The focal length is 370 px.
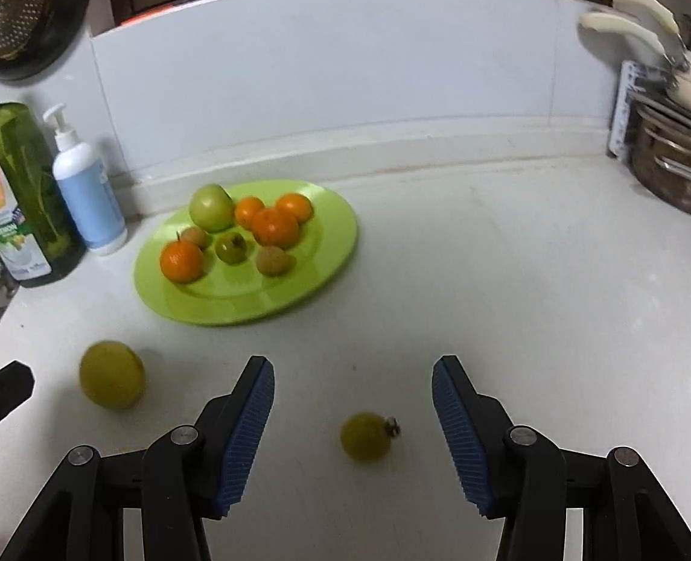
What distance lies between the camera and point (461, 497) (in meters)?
0.171

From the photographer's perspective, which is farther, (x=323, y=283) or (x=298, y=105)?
(x=298, y=105)

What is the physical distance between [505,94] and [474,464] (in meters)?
0.486

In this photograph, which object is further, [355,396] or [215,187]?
[215,187]

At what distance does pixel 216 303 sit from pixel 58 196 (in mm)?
262

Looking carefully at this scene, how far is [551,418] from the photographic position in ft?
0.646

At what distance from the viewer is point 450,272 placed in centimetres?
30.9

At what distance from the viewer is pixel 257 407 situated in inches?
3.90

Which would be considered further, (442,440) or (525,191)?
(525,191)

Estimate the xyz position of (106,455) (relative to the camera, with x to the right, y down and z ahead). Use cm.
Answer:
(-16.5, 12.3, 19.8)

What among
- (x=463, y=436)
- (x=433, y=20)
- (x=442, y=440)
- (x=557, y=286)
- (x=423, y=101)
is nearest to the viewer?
(x=463, y=436)

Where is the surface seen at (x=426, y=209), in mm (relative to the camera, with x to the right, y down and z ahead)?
(87, -76, 388)

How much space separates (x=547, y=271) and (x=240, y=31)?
39.8 cm

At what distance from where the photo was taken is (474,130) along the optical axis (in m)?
0.439

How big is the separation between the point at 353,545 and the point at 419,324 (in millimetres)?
162

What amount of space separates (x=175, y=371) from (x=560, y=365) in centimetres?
27.8

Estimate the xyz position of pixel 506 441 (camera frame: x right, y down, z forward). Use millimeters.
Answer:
(36, 37, 73)

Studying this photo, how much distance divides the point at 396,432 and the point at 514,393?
0.086 m

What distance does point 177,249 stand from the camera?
0.997ft

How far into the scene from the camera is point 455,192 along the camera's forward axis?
16.09 inches

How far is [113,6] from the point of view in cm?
31.2

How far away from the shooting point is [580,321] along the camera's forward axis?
0.251 metres

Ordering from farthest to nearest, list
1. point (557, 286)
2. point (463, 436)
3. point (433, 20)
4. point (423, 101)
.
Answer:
point (423, 101)
point (433, 20)
point (557, 286)
point (463, 436)
